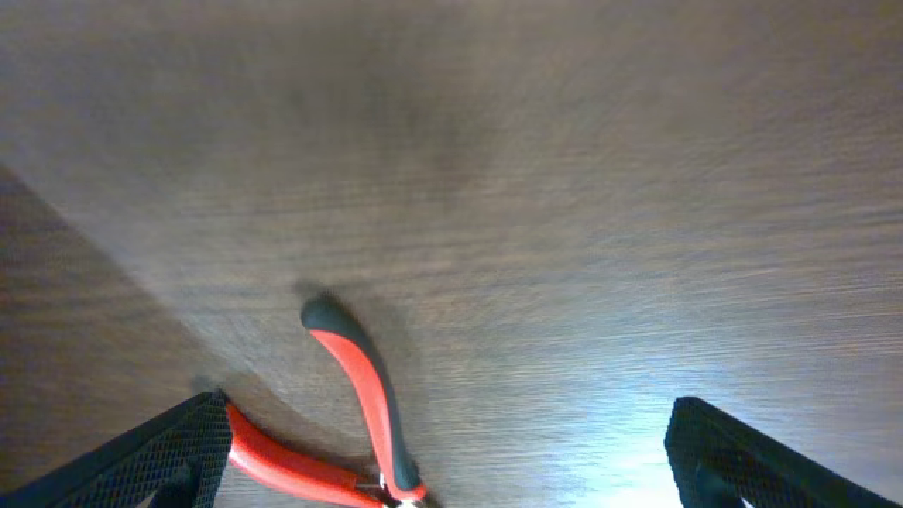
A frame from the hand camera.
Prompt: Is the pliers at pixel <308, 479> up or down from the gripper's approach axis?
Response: down

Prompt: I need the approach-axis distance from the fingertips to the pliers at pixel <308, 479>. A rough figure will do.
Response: around 5 centimetres

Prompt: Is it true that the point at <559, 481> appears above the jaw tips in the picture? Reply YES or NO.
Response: NO

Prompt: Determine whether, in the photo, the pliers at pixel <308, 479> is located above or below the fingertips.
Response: below

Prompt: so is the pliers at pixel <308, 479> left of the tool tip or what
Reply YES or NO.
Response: YES

